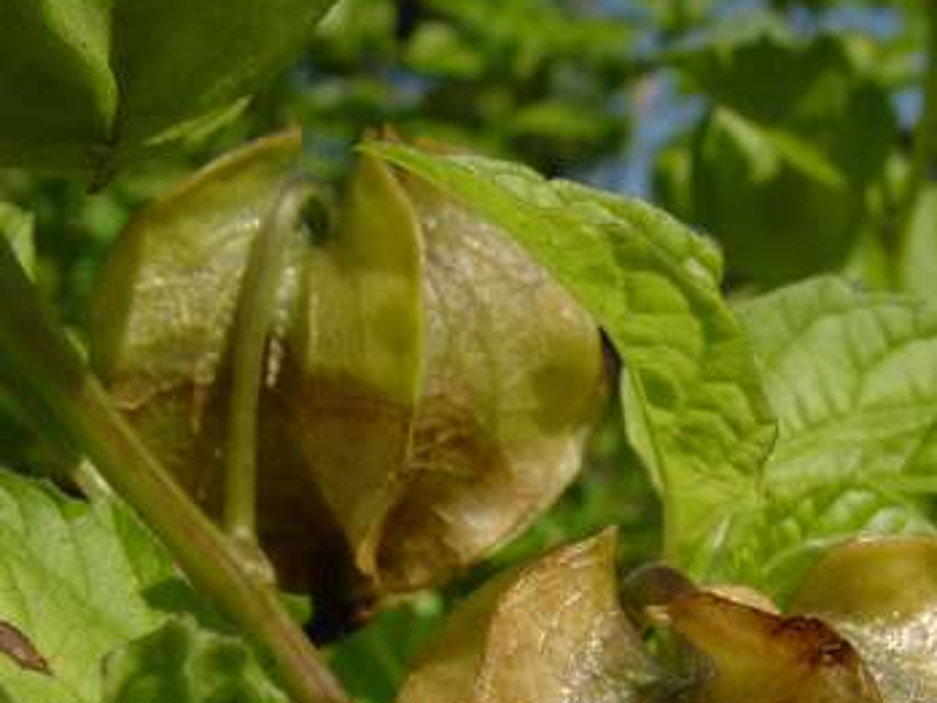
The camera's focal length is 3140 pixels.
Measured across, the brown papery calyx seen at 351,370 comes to 1.1 inches.
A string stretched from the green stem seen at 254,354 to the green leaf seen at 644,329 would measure 1.0 inches.
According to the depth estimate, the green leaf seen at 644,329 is 5.9 inches from the camera.
